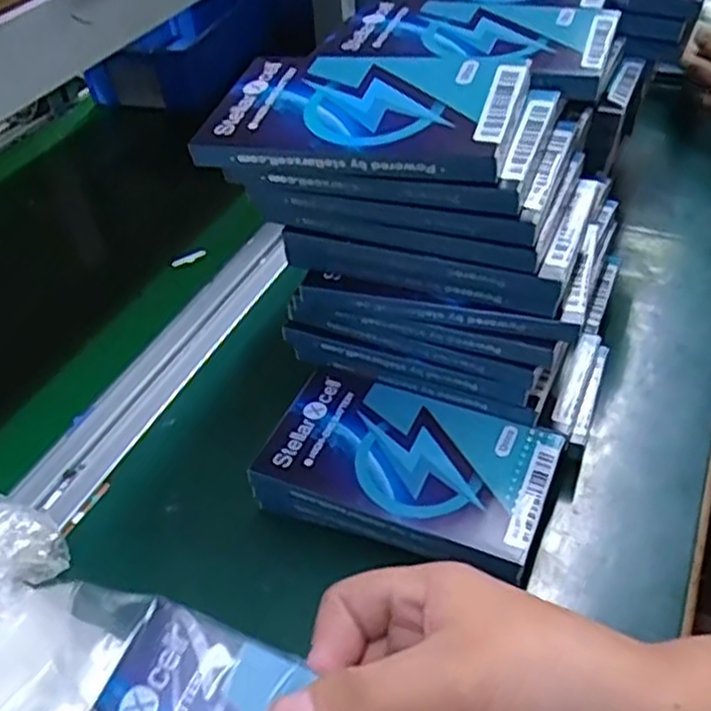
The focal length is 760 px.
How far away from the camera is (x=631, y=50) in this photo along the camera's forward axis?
18.23 inches

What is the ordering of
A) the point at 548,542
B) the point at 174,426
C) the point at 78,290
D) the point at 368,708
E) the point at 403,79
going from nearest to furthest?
the point at 368,708 → the point at 403,79 → the point at 548,542 → the point at 174,426 → the point at 78,290

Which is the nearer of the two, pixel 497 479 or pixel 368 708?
pixel 368 708

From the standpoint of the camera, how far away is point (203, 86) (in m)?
0.727

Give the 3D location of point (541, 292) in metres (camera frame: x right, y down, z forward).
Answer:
(0.080, -0.027, 0.326)

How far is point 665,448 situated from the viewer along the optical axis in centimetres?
41.0

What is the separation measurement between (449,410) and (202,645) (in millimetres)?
185

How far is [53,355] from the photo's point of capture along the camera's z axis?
34.88 inches

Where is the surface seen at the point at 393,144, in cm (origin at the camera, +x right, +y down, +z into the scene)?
(1.5, -8.4, 30.2)

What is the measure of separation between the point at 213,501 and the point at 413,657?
0.621 ft

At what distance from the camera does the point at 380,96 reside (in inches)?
12.82

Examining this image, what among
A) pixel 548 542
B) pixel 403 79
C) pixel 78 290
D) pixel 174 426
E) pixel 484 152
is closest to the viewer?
pixel 484 152

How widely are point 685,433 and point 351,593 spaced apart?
23.7 centimetres

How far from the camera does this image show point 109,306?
2.963 feet

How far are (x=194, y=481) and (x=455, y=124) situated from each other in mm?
230

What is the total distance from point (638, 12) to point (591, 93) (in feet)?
0.486

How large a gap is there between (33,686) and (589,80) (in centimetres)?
35.1

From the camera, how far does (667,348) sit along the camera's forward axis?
0.468 m

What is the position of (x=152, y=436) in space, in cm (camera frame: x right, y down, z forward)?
(-11.7, 4.6, 43.8)

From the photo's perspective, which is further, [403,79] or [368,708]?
[403,79]

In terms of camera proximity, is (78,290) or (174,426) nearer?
(174,426)

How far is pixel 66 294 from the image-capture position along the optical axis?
2.890ft

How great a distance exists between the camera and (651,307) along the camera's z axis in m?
0.491
